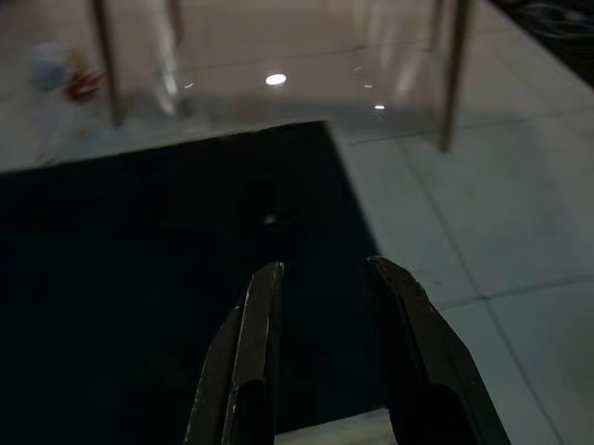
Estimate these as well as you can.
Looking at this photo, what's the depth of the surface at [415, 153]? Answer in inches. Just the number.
42.7

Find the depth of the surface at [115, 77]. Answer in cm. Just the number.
108.0

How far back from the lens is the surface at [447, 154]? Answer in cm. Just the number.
108.2

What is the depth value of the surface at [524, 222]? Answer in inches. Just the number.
36.6

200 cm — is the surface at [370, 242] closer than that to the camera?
Yes

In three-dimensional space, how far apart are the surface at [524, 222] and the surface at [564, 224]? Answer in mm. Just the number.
96

